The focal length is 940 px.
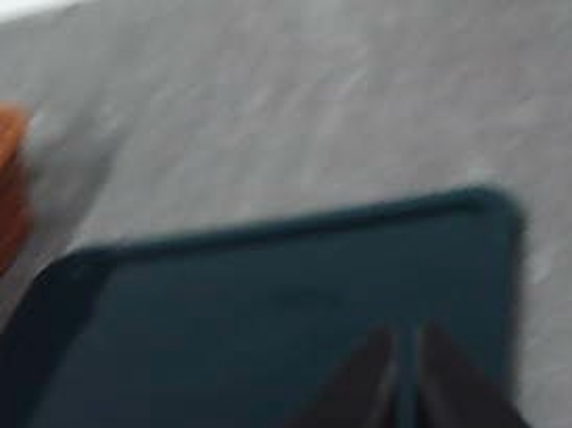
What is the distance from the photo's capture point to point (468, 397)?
100mm

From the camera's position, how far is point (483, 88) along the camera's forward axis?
50.0 cm

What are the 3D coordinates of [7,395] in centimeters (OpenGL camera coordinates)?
(-13.0, -8.5, -47.5)

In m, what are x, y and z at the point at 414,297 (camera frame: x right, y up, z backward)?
(0.055, -0.036, -0.405)

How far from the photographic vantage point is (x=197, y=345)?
0.444 metres

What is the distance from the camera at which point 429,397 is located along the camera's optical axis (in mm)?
101

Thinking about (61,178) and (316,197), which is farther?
(61,178)

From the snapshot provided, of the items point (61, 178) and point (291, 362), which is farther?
point (61, 178)

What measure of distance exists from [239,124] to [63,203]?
0.116m

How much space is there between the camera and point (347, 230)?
457mm

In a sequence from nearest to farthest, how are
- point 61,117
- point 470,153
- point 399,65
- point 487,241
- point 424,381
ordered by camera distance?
point 424,381
point 487,241
point 470,153
point 399,65
point 61,117

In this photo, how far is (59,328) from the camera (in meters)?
0.496

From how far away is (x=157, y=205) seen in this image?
0.548m

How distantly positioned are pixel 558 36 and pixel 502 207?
5.58 inches

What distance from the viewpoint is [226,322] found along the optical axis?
44.8cm

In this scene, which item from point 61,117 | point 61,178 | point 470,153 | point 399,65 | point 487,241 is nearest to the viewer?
point 487,241

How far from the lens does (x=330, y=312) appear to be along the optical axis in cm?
42.1

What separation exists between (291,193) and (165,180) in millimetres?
95

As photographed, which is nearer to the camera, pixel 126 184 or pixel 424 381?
pixel 424 381

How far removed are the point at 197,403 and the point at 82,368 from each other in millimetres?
77

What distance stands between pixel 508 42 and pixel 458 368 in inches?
17.42

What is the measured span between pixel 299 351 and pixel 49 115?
0.358 m

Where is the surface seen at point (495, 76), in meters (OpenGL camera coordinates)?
(0.114, 0.075, -0.502)
